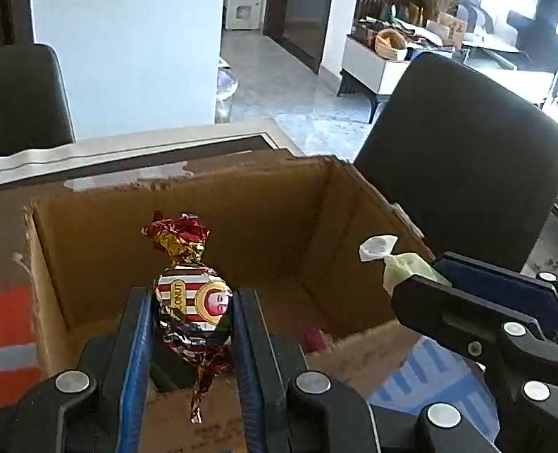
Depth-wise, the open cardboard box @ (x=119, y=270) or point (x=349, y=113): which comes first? The open cardboard box @ (x=119, y=270)
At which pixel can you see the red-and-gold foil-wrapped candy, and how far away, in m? (x=193, y=301), 0.12 m
